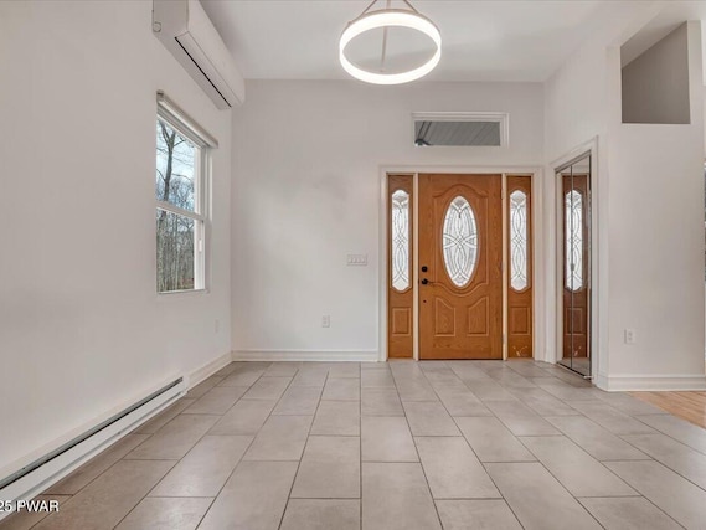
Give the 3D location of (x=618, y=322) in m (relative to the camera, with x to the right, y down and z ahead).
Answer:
(2.23, 0.48, 3.41)

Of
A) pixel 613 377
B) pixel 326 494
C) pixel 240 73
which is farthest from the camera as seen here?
pixel 240 73

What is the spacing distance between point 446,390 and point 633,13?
335 centimetres

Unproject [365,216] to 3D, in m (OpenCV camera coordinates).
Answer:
(0.14, -0.54, 4.59)

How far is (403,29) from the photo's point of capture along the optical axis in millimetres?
3633

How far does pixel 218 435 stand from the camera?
2.51 meters

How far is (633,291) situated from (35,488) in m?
4.12

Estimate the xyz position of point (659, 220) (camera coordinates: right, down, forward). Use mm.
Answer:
(2577, -375, 3404)

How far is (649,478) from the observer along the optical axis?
1928 millimetres

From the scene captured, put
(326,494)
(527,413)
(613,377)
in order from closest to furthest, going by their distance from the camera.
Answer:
(326,494) < (527,413) < (613,377)

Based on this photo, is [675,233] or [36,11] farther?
[675,233]

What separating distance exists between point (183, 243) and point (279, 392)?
152 centimetres

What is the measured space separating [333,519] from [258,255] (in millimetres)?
3317

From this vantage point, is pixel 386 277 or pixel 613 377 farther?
pixel 386 277

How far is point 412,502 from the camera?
1.74m

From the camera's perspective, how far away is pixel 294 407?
300 centimetres

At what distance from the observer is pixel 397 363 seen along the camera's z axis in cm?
453

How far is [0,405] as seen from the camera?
1.65 m

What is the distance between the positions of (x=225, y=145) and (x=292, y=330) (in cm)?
212

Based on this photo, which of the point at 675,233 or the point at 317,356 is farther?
the point at 317,356

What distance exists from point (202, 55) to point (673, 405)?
4438 millimetres

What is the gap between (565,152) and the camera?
4131 millimetres

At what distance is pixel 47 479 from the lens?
1877 mm
